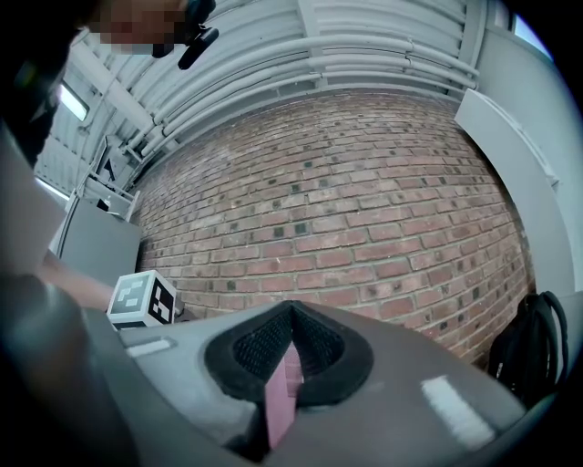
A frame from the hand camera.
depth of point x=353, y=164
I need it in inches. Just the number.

20.0

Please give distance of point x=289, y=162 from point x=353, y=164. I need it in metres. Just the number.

0.284

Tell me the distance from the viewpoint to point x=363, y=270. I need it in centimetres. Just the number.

37.8

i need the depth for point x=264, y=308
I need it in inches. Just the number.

3.6

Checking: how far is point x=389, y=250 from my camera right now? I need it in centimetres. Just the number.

37.6

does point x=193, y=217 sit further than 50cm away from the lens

yes

